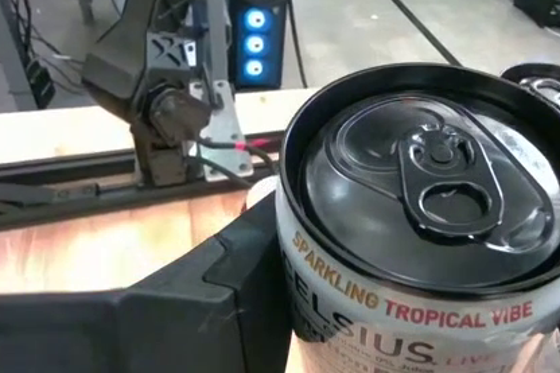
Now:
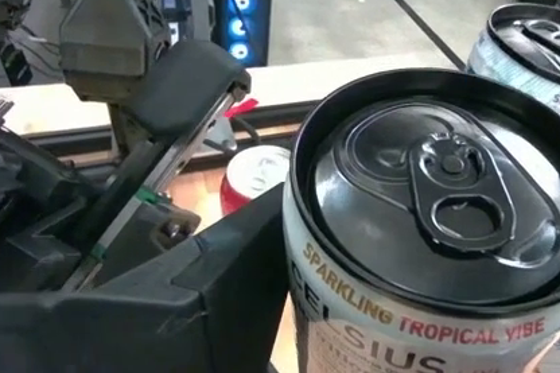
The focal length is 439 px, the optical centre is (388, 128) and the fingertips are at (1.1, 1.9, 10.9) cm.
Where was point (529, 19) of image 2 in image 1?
[535, 77]
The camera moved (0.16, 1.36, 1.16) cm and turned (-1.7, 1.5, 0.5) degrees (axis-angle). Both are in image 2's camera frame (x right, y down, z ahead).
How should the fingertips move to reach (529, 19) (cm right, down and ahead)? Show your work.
Same point in image 1: (535, 77)
Lens distortion: small
Corrected for the turn = (535, 77) rotated by (1.7, -1.5, -0.5) degrees = (522, 63)
Shift in y = 63 - 19 = 44 px
Pixels from centre = 63 - 128 = -65 px
Depth = (focal length × move down - pixels from centre × move ahead) / shift = (439 × 1.36 - (-65) × 1.16) / 44 = (597.04 - (-75.4)) / 44 = 672.44 / 44 = 15.3 cm
Right of the camera = (x - centre x) × depth / focal length = (529 - 388) × 15.3 / 439 = 4.9 cm
Down from the camera = (y - centre y) × depth / focal length = (19 - 128) × 15.3 / 439 = -3.8 cm
From the fingertips = (right, down, depth) - fingertips = (4.9, -3.8, 15.3) - (1.1, 1.9, 10.9) = (3.8, -5.7, 4.4) cm
Would closing now pinch that exact spot? no
